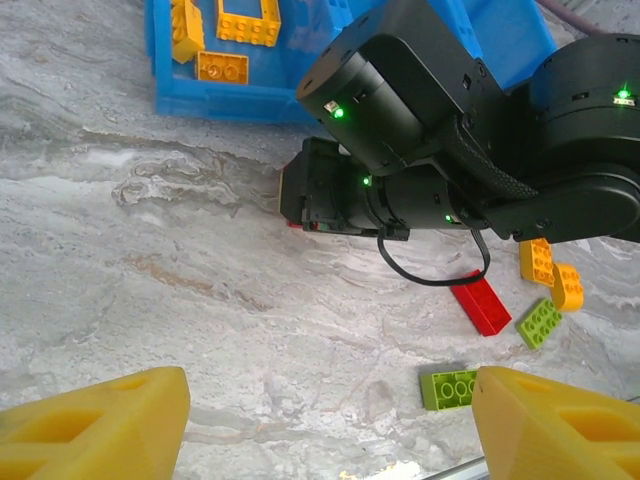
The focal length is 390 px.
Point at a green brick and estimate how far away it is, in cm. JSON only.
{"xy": [447, 390], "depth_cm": 35.9}
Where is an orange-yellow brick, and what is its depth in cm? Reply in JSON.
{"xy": [567, 292], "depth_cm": 46.7}
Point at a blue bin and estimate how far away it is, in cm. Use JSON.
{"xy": [312, 22], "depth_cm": 36.7}
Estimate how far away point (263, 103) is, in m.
0.352
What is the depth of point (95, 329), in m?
0.285
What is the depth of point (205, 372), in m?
0.303
